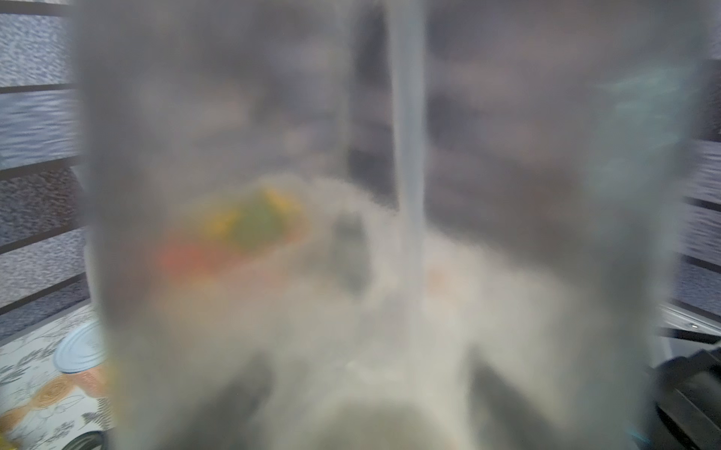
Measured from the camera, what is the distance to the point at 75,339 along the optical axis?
31.2 cm

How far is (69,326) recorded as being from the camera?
39.2cm

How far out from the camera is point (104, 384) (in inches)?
12.35

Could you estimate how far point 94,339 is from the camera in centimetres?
31.7

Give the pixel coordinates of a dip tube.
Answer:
[408, 156]

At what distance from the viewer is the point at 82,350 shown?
0.304 meters

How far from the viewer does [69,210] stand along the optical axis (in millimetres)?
407
